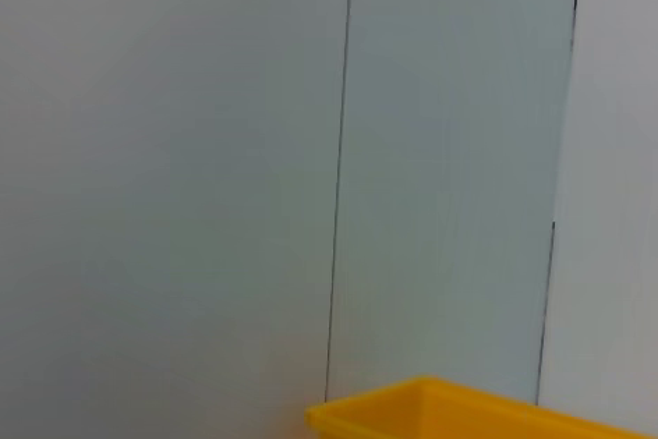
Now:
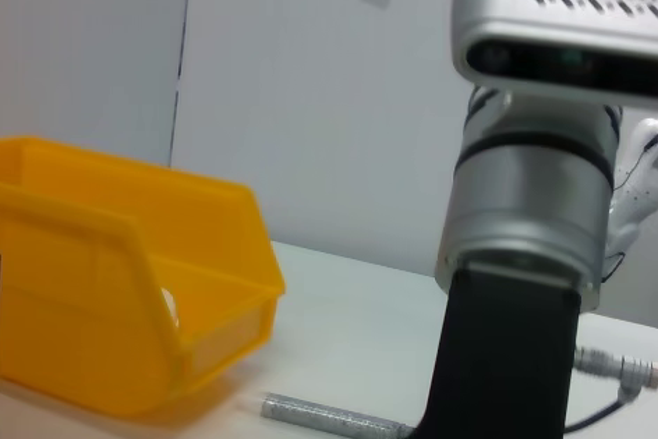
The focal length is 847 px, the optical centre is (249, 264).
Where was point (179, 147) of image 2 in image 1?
[549, 355]
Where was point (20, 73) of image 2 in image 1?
[412, 313]
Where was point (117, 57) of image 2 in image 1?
[492, 281]
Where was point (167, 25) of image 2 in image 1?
[537, 242]
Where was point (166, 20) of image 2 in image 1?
[535, 237]
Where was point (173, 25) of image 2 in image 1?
[542, 241]
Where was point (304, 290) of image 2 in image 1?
out of view
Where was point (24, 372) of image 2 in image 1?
out of view
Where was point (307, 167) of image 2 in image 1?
out of view
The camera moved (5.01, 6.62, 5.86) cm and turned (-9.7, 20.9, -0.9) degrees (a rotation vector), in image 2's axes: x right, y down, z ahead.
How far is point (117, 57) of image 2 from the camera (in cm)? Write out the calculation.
Match in image 1: (492, 281)
Lens distortion: small
Corrected for the turn = (492, 281) rotated by (9.7, -20.9, 0.9) degrees = (178, 138)
Disparity in y = 138 - 57 = 81 px
Pixels from centre = 138 - 264 = -126 px
Depth = (focal length * move down - pixels from centre * move ahead) / disparity = (847 * 6.62 - (-126) * 5.86) / 81 = (5607.14 - (-738.36)) / 81 = 6345.5 / 81 = 78.3 cm
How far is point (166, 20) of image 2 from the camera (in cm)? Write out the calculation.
Match in image 1: (535, 237)
Lens distortion: small
Corrected for the turn = (535, 237) rotated by (9.7, -20.9, 0.9) degrees = (219, 97)
Disparity in y = 97 - 20 = 77 px
Pixels from centre = 97 - 264 = -167 px
Depth = (focal length * move down - pixels from centre * move ahead) / disparity = (847 * 6.62 - (-167) * 5.86) / 77 = (5607.14 - (-978.62)) / 77 = 6585.76 / 77 = 85.5 cm
